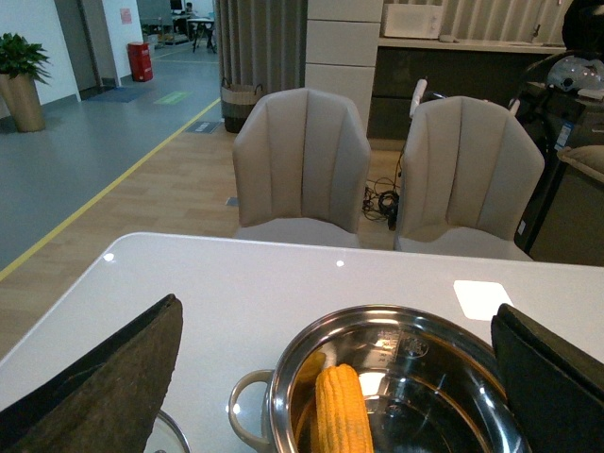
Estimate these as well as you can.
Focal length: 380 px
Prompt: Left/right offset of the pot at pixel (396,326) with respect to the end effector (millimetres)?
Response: 95mm right.

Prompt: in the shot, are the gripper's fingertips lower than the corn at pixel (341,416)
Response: No.

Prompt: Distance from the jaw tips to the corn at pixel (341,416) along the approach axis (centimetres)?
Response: 13.7cm.

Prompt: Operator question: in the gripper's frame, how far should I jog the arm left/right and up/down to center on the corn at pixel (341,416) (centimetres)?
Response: Shift 2.9cm right and 25.1cm down.

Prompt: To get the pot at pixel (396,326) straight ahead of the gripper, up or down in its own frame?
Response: Shift down.

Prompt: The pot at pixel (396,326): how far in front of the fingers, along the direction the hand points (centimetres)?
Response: Around 22.4cm forward.

